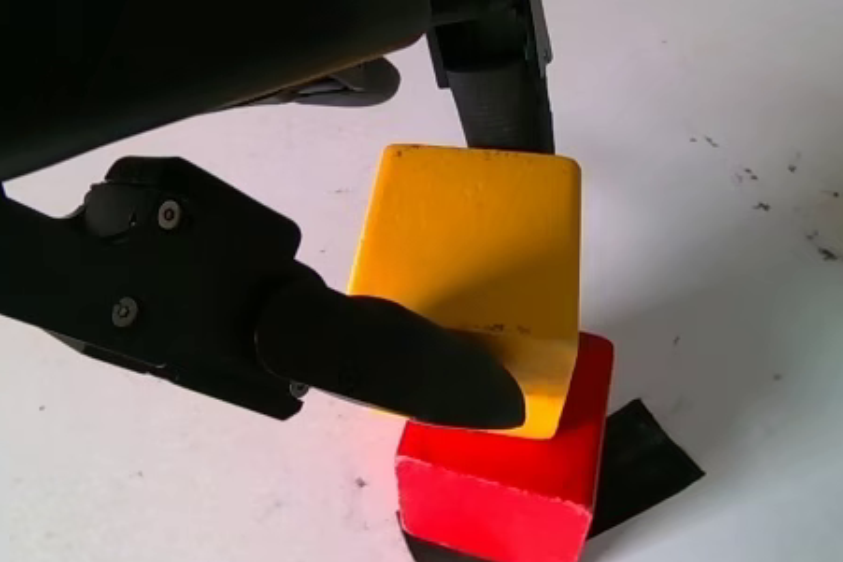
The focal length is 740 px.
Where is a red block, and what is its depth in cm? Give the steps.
Location: (503, 499)
Edge pixels: (403, 433), (599, 460)
Size in pixels = √((599 - 403)² + (460 - 433)²) = 198 px
True size ≈ 4.5 cm
Depth = focal length × true size / size in pixels = 740 × 4.5 / 198 = 16.8 cm
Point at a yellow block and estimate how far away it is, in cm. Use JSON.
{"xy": [470, 241], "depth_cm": 14.3}
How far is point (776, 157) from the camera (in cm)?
28.7
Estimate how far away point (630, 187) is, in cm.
28.2
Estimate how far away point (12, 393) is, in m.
0.24
